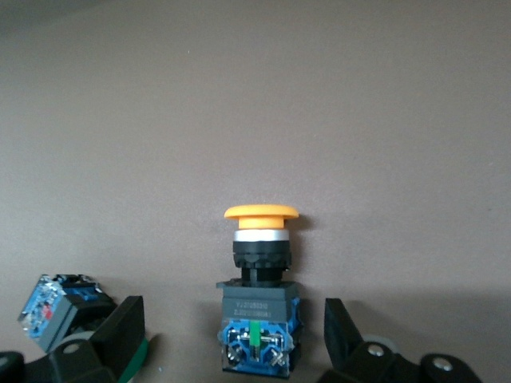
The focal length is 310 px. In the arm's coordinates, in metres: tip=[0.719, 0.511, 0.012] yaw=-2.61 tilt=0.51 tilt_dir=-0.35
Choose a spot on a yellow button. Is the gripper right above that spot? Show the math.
Yellow button: at (259, 307)
Where the gripper would land: (237, 305)
Offset right in the picture: about 0.018 m
Offset up in the picture: about 0.000 m
Picture right, in the arm's axes = (cos(yaw), sin(yaw)) = (cos(-2.61), sin(-2.61)) = (-0.862, -0.507)
Picture up, in the arm's axes = (-sin(yaw), cos(yaw)) = (0.507, -0.862)
Move = offset right * picture right + offset up * picture up = 0.018 * (-0.862, -0.507) + 0.000 * (0.507, -0.862) = (-0.016, -0.009) m
Target = tip + move = (0.719, 0.511) + (-0.016, -0.009) = (0.703, 0.502) m
Length of the move = sqrt((-0.016)^2 + (-0.009)^2) = 0.018 m
Lined up (within 0.02 m)? 0.018 < 0.02, so yes
